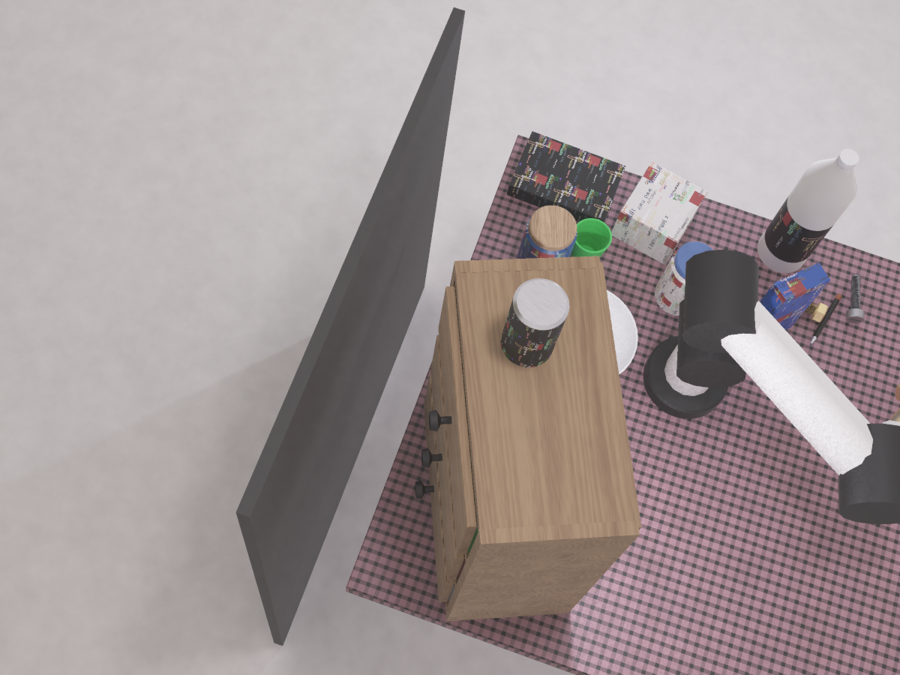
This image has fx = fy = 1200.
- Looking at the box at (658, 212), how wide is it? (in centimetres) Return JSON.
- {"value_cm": 11}
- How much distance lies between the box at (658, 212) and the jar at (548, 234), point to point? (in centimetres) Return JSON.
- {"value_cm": 23}
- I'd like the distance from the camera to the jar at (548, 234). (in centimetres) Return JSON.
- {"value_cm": 193}
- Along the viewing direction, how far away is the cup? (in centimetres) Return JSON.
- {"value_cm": 208}
